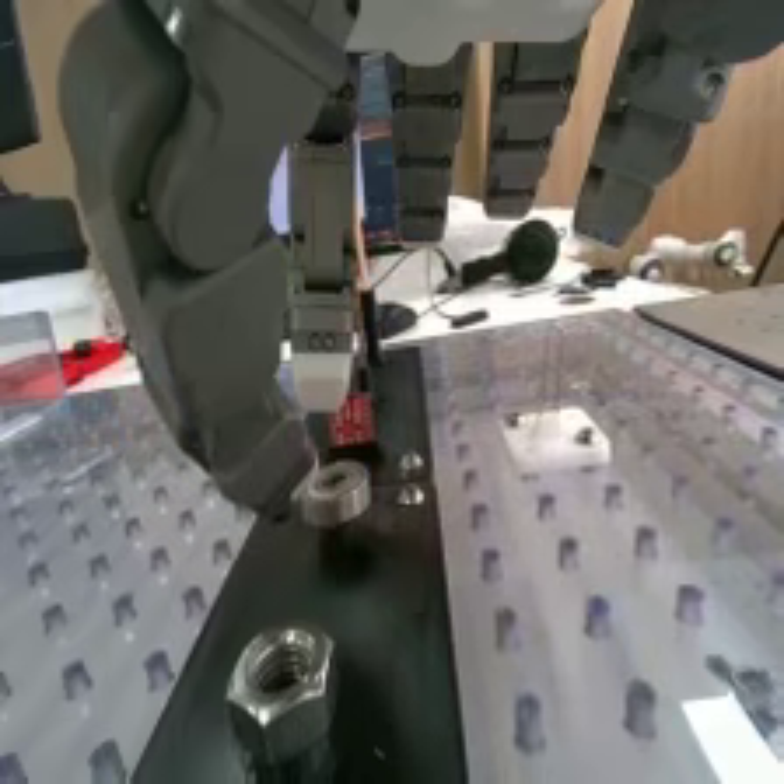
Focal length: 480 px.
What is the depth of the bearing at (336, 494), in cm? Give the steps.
Actual size ≈ 2.0 cm
Edges: (336, 463), (336, 526)
Size in pixels = 526 - 463 = 63 px
Distance = focal length × actual size / size in pixels = 480 × 2.0 / 63 = 15.2 cm
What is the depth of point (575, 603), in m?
0.13
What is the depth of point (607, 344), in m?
0.33
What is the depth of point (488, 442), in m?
0.23
